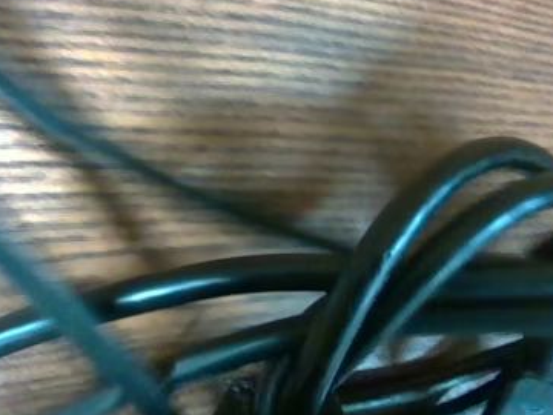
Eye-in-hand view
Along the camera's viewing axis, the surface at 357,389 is 111 millimetres out.
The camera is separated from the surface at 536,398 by 111 millimetres.
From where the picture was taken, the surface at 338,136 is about 105 millimetres away.
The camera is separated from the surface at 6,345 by 80 millimetres.
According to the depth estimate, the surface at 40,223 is 83 millimetres from the camera.
